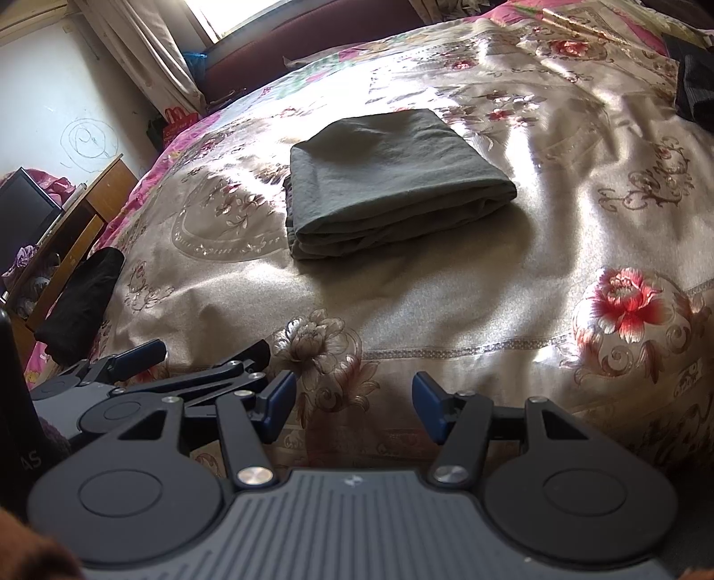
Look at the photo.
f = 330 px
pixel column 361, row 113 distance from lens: 51 centimeters
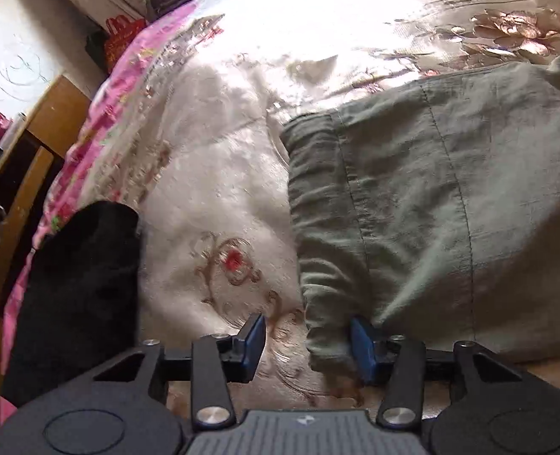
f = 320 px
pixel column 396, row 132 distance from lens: 19 centimeters
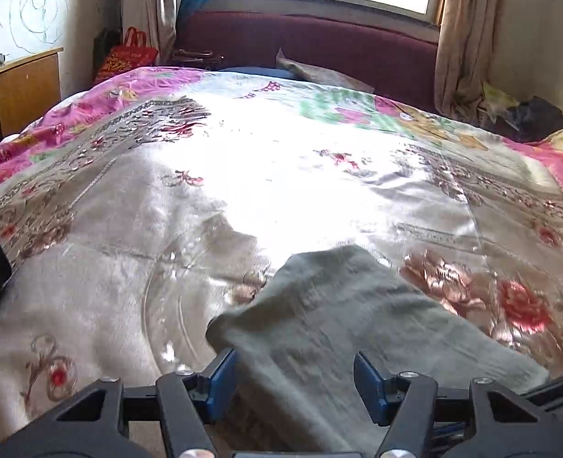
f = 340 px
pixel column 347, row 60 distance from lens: 185 centimeters
